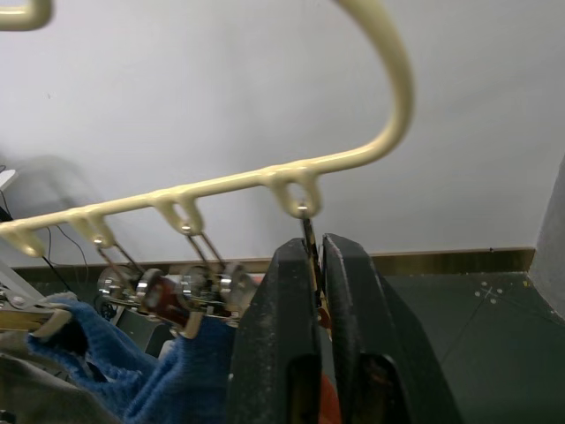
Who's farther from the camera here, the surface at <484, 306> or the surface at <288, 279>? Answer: The surface at <484, 306>
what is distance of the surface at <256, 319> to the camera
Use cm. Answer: 7 cm
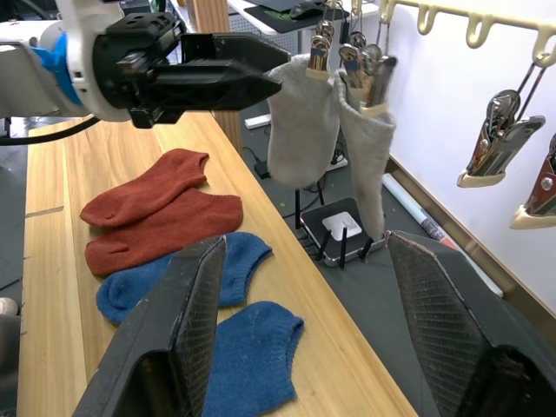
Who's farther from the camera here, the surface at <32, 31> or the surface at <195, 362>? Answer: The surface at <32, 31>
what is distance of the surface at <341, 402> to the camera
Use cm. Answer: 29 cm
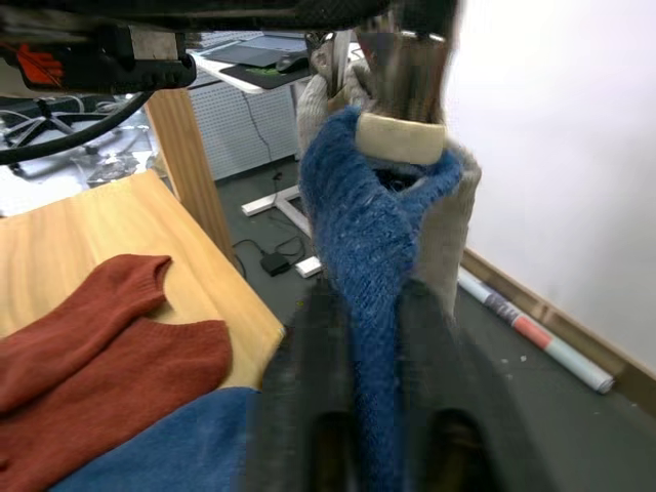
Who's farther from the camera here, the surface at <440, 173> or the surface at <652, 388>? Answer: The surface at <652, 388>
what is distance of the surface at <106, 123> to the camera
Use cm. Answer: 17 cm
